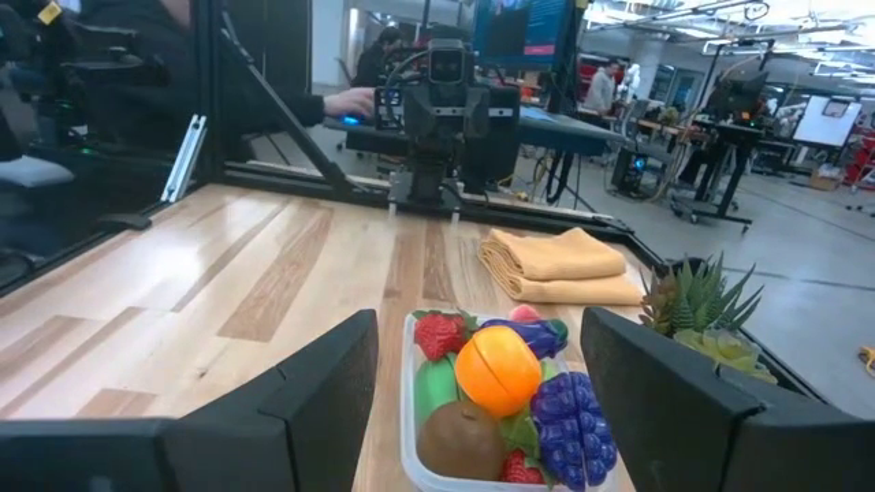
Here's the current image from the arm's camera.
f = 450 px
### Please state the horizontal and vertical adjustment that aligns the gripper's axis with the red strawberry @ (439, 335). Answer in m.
Left by 0.011 meters; down by 0.115 meters.

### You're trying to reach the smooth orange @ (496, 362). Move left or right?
Right.

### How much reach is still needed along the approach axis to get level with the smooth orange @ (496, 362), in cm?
12.9 centimeters.

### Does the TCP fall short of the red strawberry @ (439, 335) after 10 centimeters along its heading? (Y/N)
Y.

